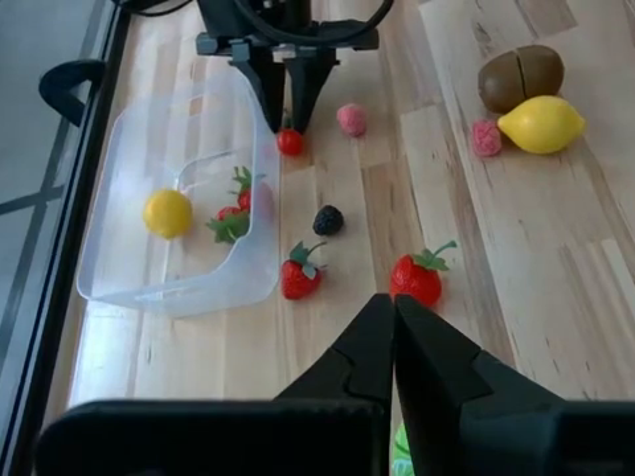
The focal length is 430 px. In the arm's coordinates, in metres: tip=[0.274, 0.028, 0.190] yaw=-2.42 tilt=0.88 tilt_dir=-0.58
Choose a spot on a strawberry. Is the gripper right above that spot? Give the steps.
Strawberry: pixel (241, 200)
Spot straight below the gripper: (472, 406)
Gap right in the picture ≈ -0.187 m
Gap up in the picture ≈ 0.186 m
Picture right, in the arm's axes = (cos(yaw), sin(yaw)) = (cos(-2.42), sin(-2.42)) = (-0.751, -0.661)
Picture up, in the arm's axes = (-sin(yaw), cos(yaw)) = (0.661, -0.751)
Move = gap right × picture right + gap up × picture up = -0.187 × (-0.751, -0.661) + 0.186 × (0.661, -0.751) = (0.263, -0.016) m
Target = tip + move = (0.274, 0.028) + (0.263, -0.016) = (0.537, 0.012) m
Length of the move = √(0.263² + (-0.016)²) = 0.263 m
Lined up (within 0.02 m)? 0.263 ≥ 0.02, so no
